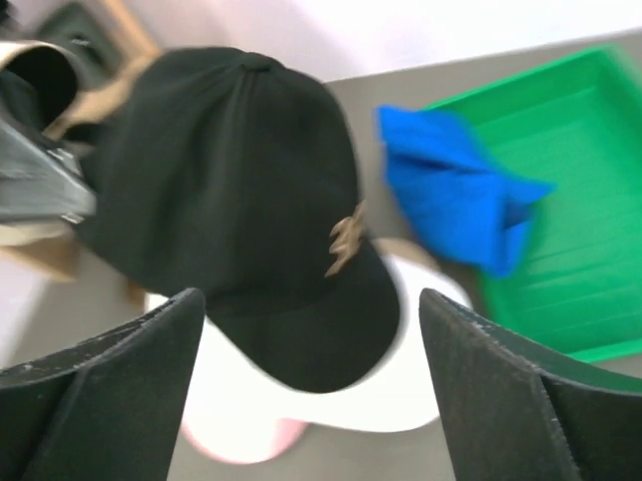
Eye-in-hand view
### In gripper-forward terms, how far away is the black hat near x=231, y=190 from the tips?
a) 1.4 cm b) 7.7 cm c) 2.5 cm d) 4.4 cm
b

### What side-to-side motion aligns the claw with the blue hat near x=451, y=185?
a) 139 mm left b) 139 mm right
b

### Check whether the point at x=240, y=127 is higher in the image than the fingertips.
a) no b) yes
b

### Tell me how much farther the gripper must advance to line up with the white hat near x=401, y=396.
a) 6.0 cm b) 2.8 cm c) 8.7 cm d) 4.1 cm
b

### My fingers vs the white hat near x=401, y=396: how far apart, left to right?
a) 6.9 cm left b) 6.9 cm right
b

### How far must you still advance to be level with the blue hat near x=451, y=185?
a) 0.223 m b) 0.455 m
a

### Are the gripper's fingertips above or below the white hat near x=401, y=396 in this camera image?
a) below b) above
b

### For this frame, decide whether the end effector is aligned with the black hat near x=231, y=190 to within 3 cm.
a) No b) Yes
a

